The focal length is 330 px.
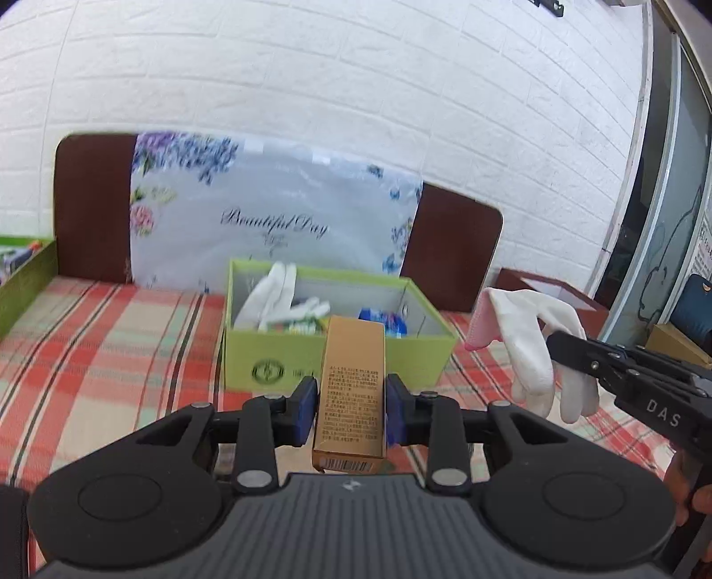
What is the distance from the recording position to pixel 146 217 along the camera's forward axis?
0.433 m

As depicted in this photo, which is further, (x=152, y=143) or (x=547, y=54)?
(x=547, y=54)

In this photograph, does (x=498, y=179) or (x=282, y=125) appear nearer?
(x=282, y=125)

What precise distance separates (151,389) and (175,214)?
0.276m

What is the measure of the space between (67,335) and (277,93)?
0.463 m

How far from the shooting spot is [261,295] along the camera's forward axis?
389mm

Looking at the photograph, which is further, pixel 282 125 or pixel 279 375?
pixel 282 125

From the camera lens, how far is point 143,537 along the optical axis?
0.122ft

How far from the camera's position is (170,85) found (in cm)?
37.1

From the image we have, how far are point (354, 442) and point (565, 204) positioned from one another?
2.735 ft

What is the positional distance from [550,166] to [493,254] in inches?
10.49

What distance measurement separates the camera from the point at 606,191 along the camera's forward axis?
2.305ft

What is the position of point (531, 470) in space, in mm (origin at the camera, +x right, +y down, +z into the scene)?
(39, 36, 57)

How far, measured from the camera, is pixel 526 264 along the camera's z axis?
728 mm

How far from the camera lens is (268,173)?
0.466 meters

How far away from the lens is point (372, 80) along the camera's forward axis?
454 millimetres

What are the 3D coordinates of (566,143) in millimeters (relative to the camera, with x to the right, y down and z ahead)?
(513, -375, 598)
